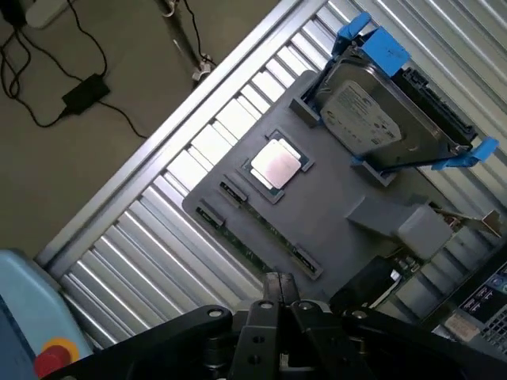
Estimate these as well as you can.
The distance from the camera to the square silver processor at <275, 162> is 33 centimetres.
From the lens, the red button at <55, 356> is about 30 centimetres away.
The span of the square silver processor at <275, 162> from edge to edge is 4 centimetres.
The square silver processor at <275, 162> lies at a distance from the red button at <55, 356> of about 29 centimetres.
